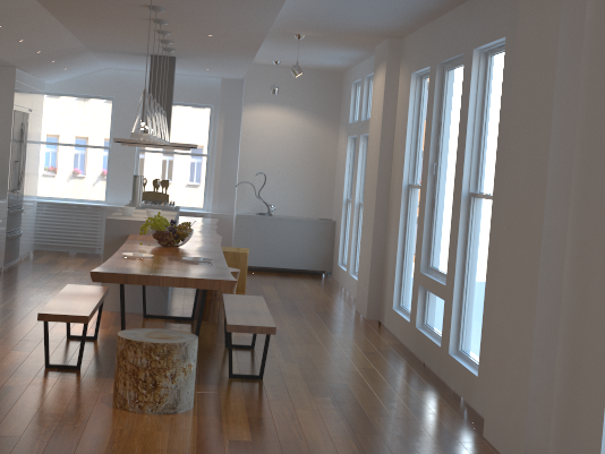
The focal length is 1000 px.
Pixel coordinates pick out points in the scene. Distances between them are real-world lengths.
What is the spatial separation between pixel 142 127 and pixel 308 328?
294 centimetres

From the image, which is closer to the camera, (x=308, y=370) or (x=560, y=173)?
(x=560, y=173)

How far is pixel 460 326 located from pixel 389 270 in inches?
94.7

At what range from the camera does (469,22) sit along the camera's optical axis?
23.2ft

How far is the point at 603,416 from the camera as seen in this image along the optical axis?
4389mm

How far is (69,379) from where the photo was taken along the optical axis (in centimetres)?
629

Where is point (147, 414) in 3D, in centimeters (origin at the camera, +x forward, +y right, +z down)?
(560, -85, 104)

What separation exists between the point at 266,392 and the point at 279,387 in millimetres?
171

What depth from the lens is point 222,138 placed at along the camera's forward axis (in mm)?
13770

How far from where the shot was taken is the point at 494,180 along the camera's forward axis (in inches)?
245

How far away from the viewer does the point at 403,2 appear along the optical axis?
293 inches

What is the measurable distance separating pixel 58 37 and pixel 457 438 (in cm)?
598

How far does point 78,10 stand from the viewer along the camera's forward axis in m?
7.94

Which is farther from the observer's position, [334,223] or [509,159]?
[334,223]

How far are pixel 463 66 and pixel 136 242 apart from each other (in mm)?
2999

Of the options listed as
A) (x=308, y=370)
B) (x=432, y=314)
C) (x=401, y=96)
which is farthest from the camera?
(x=401, y=96)

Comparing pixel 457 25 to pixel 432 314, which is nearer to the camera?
pixel 457 25

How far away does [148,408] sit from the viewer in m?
5.61

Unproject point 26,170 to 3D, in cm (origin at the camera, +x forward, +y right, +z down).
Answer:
(1219, -335, -69)

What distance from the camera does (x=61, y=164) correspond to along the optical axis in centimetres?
1376

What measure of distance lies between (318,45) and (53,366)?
5.22m

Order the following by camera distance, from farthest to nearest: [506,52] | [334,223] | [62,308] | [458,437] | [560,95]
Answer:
[334,223]
[62,308]
[506,52]
[458,437]
[560,95]

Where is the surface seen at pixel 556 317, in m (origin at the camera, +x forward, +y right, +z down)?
(4.97, 1.26, 0.45)
